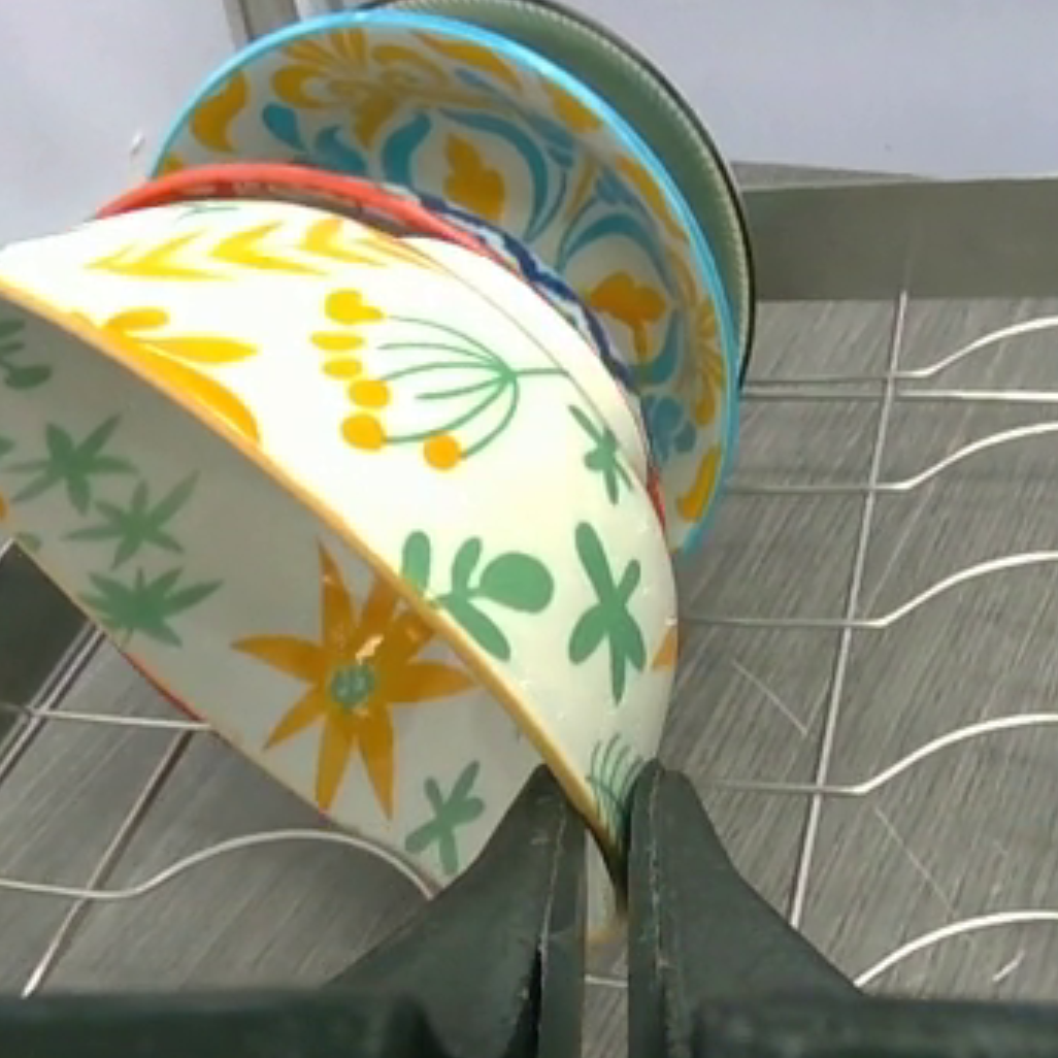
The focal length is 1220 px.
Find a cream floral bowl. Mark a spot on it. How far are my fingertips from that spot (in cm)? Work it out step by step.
Where the fingertips would meet: pixel (597, 798), depth ≈ 14.9 cm
Cream floral bowl: pixel (329, 496), depth ≈ 10.5 cm
Forward = object depth - fingertip depth = 10.5 - 14.9 = -4.4 cm
Right of the fingertips ≈ -2.3 cm
Down from the fingertips ≈ -3.1 cm
Total distance = √(forward² + right² + down²) = √((-4.4)² + (-2.3)² + (-3.1)²) = 5.9 cm
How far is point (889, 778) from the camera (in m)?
0.253
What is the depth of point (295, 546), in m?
0.190
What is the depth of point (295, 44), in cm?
19.9
